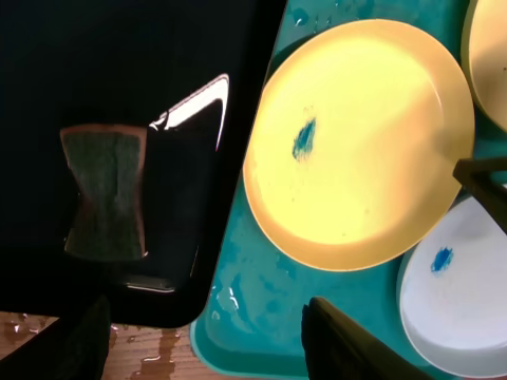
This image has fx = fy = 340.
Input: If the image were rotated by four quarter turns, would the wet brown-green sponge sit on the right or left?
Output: left
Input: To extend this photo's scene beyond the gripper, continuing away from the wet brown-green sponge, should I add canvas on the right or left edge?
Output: right
